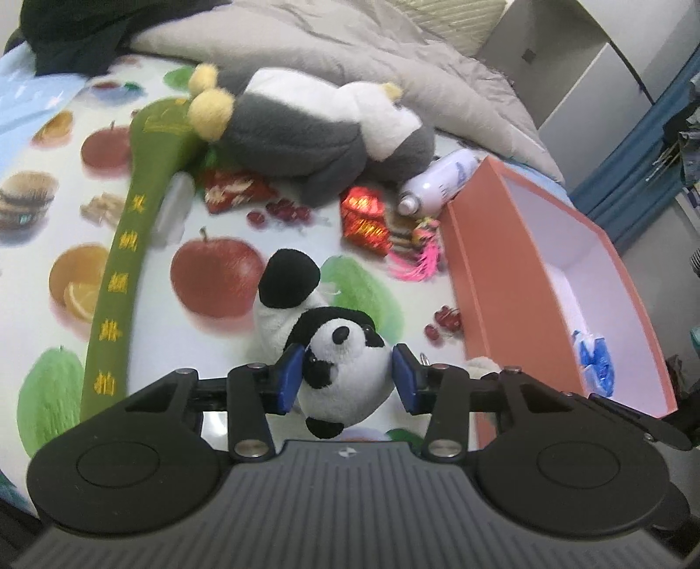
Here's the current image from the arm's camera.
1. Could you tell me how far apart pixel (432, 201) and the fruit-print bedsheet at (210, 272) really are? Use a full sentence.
Pixel (432, 201) and the fruit-print bedsheet at (210, 272) are 27.0 cm apart.
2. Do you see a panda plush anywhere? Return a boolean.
True
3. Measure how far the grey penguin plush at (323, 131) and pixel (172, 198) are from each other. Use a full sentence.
Pixel (172, 198) lies at a distance from the grey penguin plush at (323, 131) of about 15.8 cm.
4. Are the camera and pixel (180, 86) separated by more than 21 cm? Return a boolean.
True
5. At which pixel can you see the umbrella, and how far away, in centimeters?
I don't see any umbrella in this image.
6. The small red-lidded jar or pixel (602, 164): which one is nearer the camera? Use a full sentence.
The camera can't see the small red-lidded jar from here.
